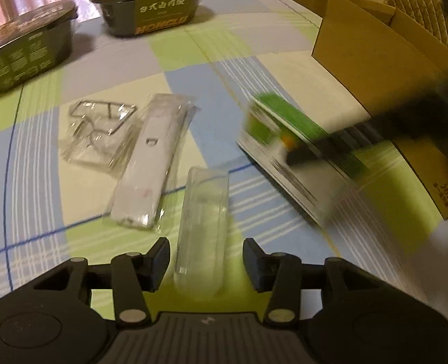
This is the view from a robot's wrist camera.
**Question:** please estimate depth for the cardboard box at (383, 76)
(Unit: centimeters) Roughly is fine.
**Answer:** 27 centimeters

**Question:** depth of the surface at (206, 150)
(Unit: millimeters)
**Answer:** 250 millimeters

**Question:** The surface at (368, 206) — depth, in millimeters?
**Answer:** 237 millimeters

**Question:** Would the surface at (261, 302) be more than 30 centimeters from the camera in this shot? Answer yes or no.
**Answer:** no

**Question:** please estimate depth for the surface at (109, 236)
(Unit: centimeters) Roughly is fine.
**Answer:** 19 centimeters

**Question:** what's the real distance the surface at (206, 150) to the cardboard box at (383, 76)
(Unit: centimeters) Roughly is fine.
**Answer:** 25 centimeters

